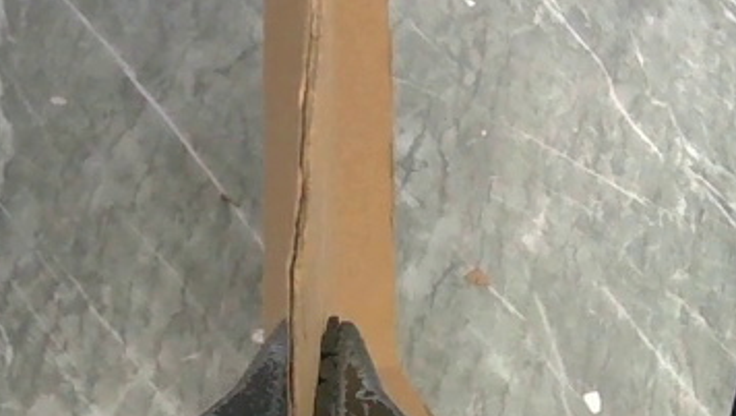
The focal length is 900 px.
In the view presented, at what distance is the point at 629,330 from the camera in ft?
1.43

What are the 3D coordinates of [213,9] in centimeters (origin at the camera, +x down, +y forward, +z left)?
(-9.4, 42.4, 7.3)

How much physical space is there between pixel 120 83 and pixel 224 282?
0.329ft

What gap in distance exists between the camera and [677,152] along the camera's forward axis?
1.627 ft

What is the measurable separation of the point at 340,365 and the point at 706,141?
0.44 metres

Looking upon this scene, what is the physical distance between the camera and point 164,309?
1.175 ft

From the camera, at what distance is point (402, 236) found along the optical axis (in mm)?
412

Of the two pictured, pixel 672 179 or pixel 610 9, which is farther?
pixel 610 9

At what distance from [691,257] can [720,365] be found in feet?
0.19

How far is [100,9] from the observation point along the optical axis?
40.3 centimetres

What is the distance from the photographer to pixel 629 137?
0.49m

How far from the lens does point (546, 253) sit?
43.7cm

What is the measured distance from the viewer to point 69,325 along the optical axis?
34.3 cm

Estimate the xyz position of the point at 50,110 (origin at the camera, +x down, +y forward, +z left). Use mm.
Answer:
(-41, 375, 134)

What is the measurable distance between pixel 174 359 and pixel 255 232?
6.6 centimetres

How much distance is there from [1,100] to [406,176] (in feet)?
0.60

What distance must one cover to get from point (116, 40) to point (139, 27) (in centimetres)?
1.3

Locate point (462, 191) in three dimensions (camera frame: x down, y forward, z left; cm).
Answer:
(-0.8, 43.4, -4.5)

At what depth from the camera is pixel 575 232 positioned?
17.67 inches
